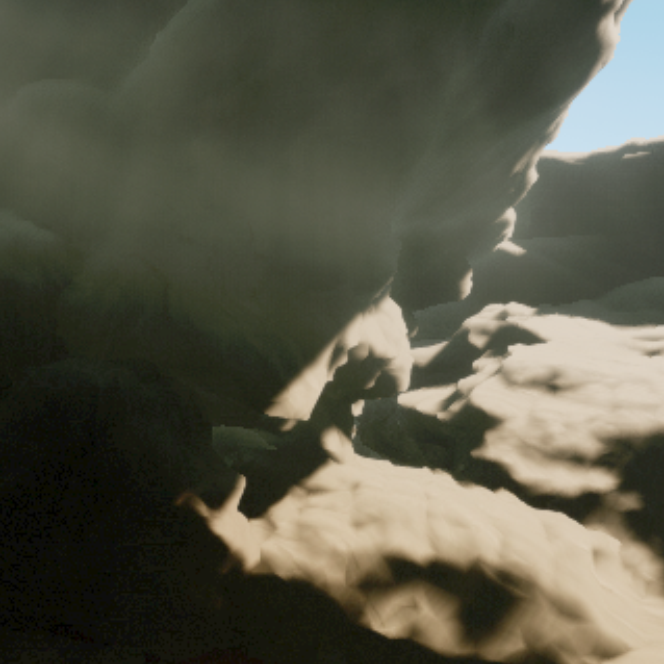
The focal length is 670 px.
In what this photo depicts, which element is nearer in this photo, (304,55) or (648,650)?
(648,650)

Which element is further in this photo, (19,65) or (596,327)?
(596,327)

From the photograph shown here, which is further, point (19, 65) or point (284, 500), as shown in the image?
point (19, 65)

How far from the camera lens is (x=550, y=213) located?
209 feet

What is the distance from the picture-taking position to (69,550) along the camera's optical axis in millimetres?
19390

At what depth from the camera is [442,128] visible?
31.8m

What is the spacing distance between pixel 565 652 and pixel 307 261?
1588cm

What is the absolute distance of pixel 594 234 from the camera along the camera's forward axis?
60395 millimetres

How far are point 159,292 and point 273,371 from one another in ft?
17.2

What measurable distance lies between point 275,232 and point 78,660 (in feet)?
56.8

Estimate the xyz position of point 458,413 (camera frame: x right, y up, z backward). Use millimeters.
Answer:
(5880, -4033, -33278)

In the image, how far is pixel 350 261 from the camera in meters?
26.6

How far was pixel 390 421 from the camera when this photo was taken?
44.2 m

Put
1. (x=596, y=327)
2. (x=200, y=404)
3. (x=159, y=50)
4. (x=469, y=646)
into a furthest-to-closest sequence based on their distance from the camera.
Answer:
(x=596, y=327)
(x=159, y=50)
(x=200, y=404)
(x=469, y=646)

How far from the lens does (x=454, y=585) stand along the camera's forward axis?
76.0 ft

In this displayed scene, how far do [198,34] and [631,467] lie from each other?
24966mm

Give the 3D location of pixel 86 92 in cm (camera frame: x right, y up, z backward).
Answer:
(-1109, 1067, -2951)

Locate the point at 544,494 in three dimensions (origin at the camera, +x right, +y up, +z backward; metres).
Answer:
(8.14, -6.50, -27.46)

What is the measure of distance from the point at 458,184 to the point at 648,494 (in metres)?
17.4

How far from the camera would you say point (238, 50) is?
90.0 feet

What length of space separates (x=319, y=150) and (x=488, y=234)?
61.0ft

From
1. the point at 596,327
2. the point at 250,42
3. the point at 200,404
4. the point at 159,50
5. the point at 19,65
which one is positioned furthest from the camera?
the point at 596,327

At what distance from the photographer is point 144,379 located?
23196 millimetres
